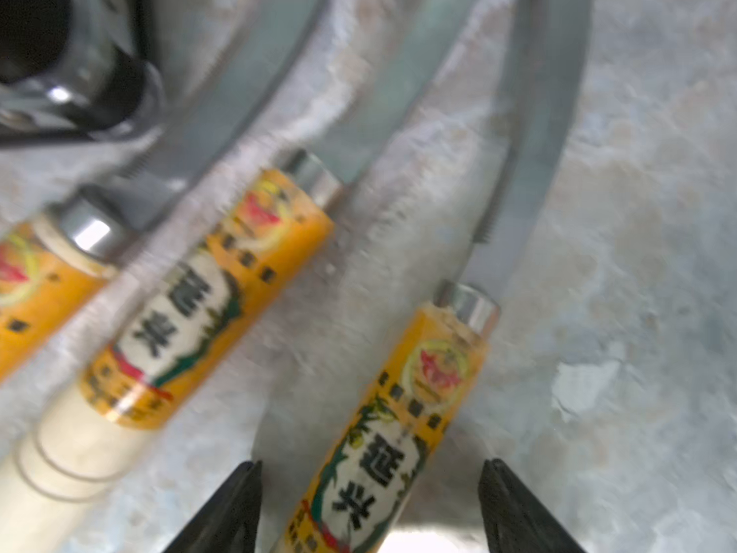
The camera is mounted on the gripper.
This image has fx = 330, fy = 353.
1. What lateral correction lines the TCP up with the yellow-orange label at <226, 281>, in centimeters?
Left by 3.2 centimeters
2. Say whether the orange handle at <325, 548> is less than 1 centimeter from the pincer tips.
Nope
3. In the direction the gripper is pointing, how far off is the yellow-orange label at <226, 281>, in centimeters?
0.6 centimeters
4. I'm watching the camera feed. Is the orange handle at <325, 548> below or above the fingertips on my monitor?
Below
